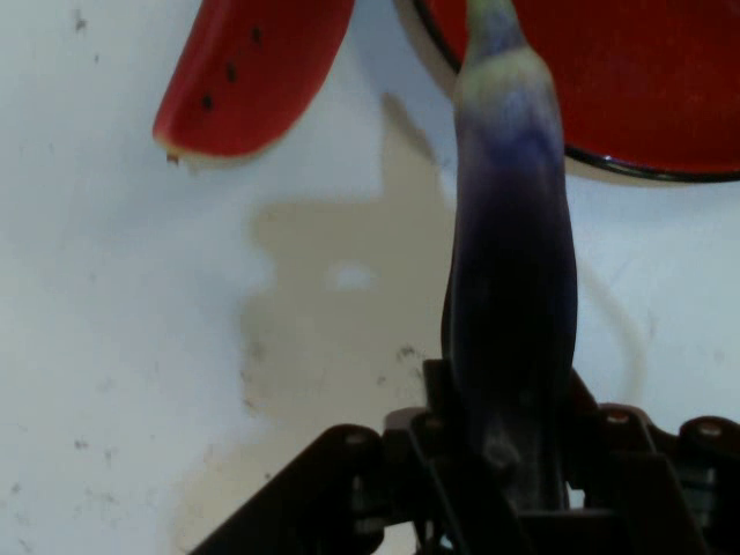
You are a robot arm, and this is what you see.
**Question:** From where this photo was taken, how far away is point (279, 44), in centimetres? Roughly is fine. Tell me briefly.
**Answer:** 28 centimeters, roughly.

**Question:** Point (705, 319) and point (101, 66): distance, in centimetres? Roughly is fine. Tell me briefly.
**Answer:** Around 30 centimeters.

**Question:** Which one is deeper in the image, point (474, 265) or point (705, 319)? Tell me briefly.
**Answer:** Point (705, 319).

